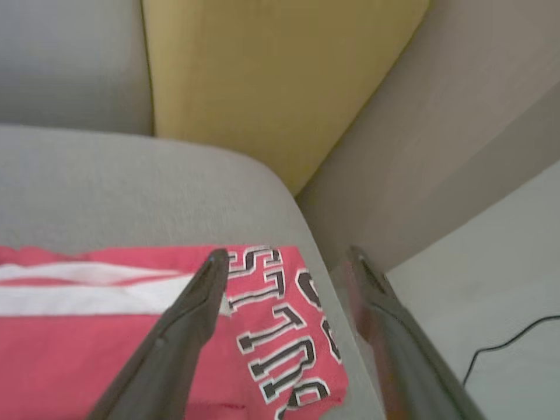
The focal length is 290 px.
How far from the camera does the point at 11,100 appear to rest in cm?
36.6

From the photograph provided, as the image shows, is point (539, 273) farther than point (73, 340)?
Yes

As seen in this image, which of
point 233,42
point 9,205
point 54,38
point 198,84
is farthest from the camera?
point 54,38

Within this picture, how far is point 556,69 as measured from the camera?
29.8 cm

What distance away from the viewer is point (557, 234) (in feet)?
1.55

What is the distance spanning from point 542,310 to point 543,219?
165 mm

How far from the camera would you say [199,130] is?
0.42 m

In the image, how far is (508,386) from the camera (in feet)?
1.68

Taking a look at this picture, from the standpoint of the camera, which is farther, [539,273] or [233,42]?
[539,273]

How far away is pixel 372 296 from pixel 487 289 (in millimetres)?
644

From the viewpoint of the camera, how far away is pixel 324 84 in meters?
0.40

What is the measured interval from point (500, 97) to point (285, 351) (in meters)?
0.38

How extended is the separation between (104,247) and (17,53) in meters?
0.37

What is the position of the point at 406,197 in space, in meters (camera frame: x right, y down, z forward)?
(0.205, -0.020, 0.465)

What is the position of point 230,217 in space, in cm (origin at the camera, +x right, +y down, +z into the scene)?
(-5.6, 0.9, 32.9)

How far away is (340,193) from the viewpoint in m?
0.58

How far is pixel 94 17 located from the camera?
0.54m

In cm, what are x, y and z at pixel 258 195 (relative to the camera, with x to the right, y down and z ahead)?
(-2.8, -1.9, 37.8)

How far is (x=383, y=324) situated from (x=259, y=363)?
148 millimetres

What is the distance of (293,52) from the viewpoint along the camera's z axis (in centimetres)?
35.7

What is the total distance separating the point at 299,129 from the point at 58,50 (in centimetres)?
38.2

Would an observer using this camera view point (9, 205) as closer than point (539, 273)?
Yes

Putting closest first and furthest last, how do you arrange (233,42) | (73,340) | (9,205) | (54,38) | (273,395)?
(73,340) → (273,395) → (9,205) → (233,42) → (54,38)
